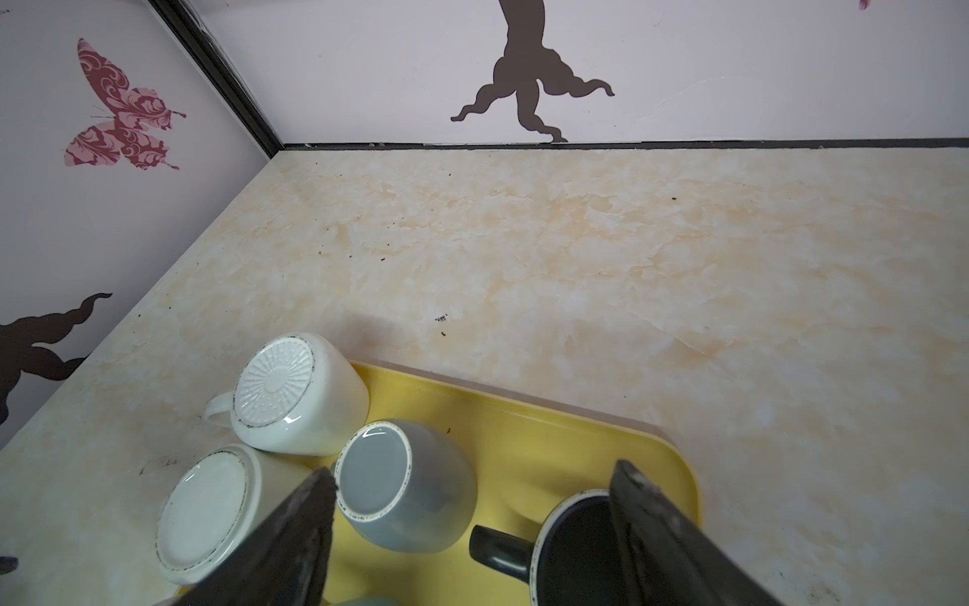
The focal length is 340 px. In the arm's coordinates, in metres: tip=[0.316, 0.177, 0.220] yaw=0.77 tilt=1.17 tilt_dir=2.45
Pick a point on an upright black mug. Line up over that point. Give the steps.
Upright black mug: pixel (576, 540)
Going straight down, the gripper lands at: (529, 539)
Offset right in the picture ≈ 0.025 m
Offset up in the picture ≈ -0.002 m
Picture right, in the arm's axes = (cos(yaw), sin(yaw)) = (cos(0.77), sin(0.77)) = (0.718, 0.696)
Picture up, in the arm's axes = (-sin(yaw), cos(yaw)) = (-0.696, 0.718)
Move = offset right · picture right + offset up · picture up = 0.025 · (0.718, 0.696) + (-0.002) · (-0.696, 0.718) = (0.019, 0.016) m
Goal = tip + move = (0.316, 0.177) + (0.019, 0.016) = (0.335, 0.193) m
Distance to move = √(0.019² + 0.016²) = 0.025 m
Already lined up (within 0.02 m)? 0.025 ≥ 0.02, so no
